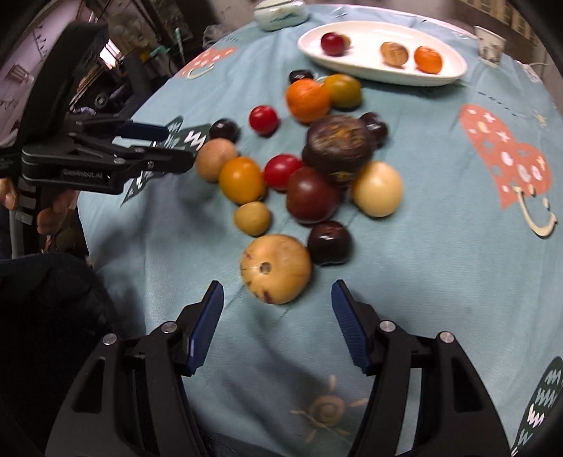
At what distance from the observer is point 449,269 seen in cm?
11.8

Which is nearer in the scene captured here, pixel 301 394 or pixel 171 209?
pixel 301 394

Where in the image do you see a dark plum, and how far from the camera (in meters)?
(329, 242), 0.129 meters

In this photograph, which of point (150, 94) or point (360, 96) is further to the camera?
point (150, 94)

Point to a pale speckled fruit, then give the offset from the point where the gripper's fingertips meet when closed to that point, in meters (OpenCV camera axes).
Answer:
[276, 269], offset (-0.002, -0.013, -0.003)

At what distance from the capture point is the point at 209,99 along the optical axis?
0.902ft

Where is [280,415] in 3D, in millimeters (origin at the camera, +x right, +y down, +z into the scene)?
(1, 132, 111)

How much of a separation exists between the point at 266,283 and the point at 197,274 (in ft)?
0.249

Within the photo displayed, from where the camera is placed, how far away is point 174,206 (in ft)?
0.680

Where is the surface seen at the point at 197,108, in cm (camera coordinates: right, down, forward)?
(-12.1, -18.2, 27.3)

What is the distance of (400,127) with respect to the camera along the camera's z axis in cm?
16.7

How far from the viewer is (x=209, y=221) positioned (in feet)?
0.615

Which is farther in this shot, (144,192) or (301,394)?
(144,192)

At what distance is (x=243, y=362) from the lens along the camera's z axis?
0.134 m

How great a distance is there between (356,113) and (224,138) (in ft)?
0.456

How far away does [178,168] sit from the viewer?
14.5 centimetres

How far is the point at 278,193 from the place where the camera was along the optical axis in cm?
17.8

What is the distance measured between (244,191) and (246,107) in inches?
5.75

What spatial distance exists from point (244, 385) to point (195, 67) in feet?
1.834
